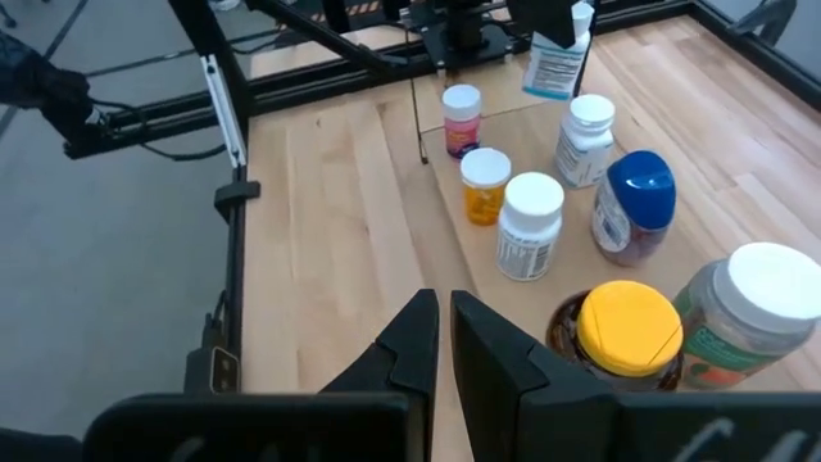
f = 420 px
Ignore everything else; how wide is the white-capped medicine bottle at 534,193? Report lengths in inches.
1.8 inches
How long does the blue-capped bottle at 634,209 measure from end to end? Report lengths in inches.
3.9 inches
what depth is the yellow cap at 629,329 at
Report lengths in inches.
8.0 inches
